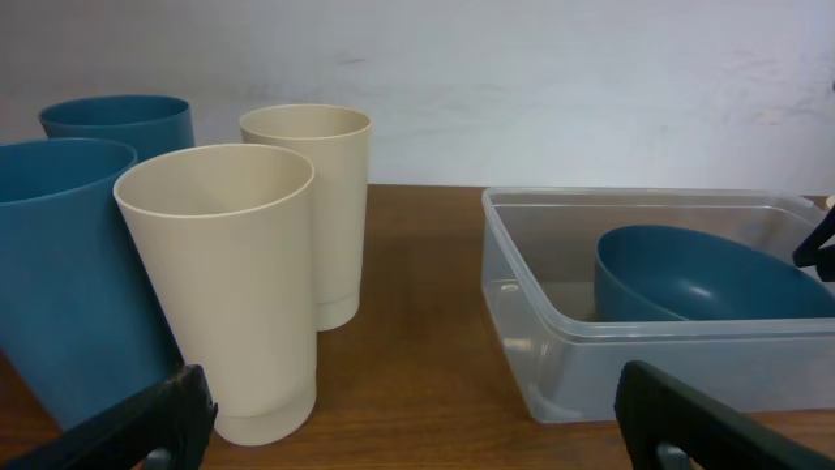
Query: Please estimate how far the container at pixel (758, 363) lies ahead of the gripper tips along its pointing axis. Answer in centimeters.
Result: 12.8 cm
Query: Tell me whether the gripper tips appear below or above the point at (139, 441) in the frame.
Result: above
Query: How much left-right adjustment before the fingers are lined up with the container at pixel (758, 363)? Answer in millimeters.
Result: 211 mm to the right
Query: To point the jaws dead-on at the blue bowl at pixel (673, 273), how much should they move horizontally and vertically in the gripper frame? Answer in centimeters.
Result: 24.6 cm to the right; 13.8 cm down
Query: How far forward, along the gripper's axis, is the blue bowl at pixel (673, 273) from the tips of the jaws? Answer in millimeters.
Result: 277 mm
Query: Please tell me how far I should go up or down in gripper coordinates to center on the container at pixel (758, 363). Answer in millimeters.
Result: 113 mm down
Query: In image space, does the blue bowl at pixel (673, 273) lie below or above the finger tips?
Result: above
